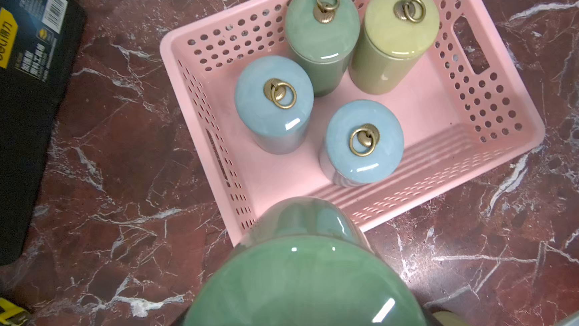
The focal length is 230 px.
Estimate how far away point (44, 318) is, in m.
0.281
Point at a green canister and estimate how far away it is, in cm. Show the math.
Location: (323, 18)
Opposite edges: (291, 50), (359, 27)
Apparent span = sqrt((359 - 291)**2 + (50 - 27)**2) = 72 px
Physical span ~ 7.5 cm
Depth = focal length * physical span / apparent span = 230 * 7.5 / 72 = 24.0 cm
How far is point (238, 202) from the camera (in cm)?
24.5
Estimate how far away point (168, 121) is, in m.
0.309
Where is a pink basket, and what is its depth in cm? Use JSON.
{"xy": [459, 142], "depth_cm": 31.7}
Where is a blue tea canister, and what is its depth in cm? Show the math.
Location: (274, 88)
Opposite edges: (234, 95), (310, 113)
Apparent span = sqrt((310 - 234)**2 + (113 - 95)**2) = 78 px
Physical span ~ 7.6 cm
Depth = focal length * physical span / apparent span = 230 * 7.6 / 78 = 22.4 cm
